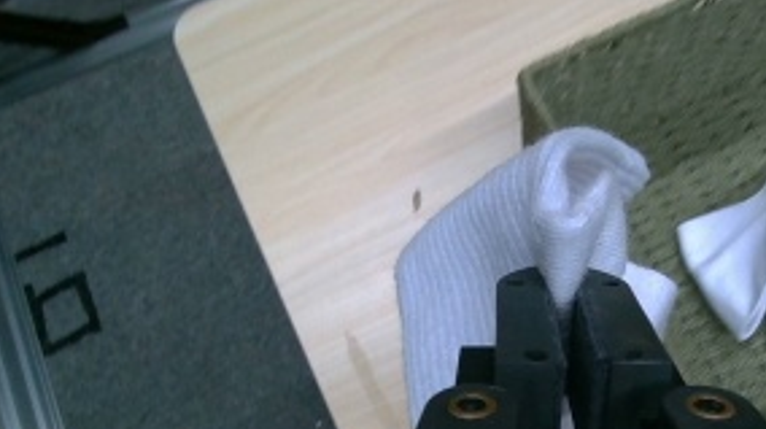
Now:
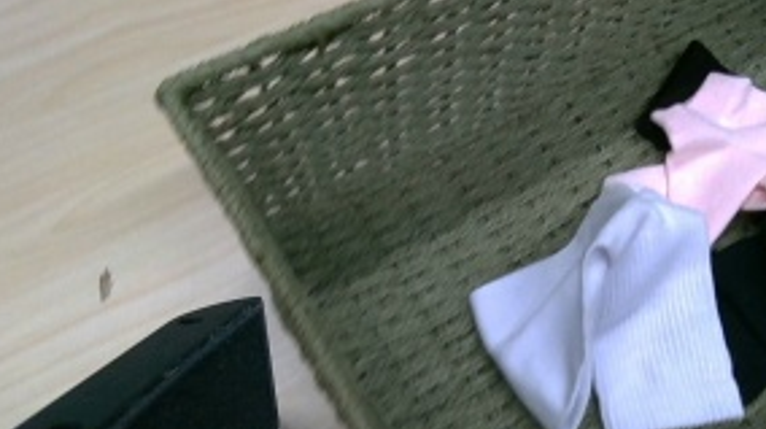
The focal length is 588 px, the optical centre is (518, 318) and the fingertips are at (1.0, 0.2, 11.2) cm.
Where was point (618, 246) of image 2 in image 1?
out of view
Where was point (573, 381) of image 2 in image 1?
[757, 296]
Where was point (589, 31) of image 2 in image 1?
out of view
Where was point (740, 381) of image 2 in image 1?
out of view
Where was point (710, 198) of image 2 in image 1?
out of view
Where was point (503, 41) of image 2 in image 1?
[732, 31]
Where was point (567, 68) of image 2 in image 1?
out of view
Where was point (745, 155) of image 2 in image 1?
out of view
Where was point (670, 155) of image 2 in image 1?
out of view
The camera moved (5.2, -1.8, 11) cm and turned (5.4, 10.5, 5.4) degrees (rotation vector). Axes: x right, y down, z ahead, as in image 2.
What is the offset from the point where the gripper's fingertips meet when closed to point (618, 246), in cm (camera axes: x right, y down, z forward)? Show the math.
Same point in image 1: out of view, so can't triangulate
Depth ≈ 25.2 cm
Right of the camera = (x - centre x) * depth / focal length = (618 - 518) * 25.2 / 588 = 4.3 cm
Down from the camera = (y - centre y) * depth / focal length = (246 - 318) * 25.2 / 588 = -3.1 cm
Offset = (right, down, depth) - fingertips = (4.3, -3.1, 25.2) - (1.0, 0.2, 11.2) = (3.3, -3.3, 14.0) cm
Between the fingers? no
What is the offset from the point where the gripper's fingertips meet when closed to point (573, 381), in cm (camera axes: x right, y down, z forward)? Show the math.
Same point in image 1: (757, 296)
Lens distortion: small
Corrected for the turn = (757, 296) rotated by (-5.4, -10.5, -5.4) degrees = (639, 335)
Disparity in x = 639 - 573 = 66 px
Pixels from centre = 639 - 518 = 121 px
Depth = (focal length * move right - pixels from centre * move ahead) / disparity = (588 * 5.2 - 121 * 11) / 66 = (3057.6 - 1331) / 66 = 1726.6 / 66 = 26.2 cm
Right of the camera = (x - centre x) * depth / focal length = (573 - 518) * 26.2 / 588 = 2.5 cm
Down from the camera = (y - centre y) * depth / focal length = (381 - 318) * 26.2 / 588 = 2.8 cm
Offset = (right, down, depth) - fingertips = (2.5, 2.8, 26.2) - (1.0, 0.2, 11.2) = (1.5, 2.6, 15.0) cm
Between the fingers? no
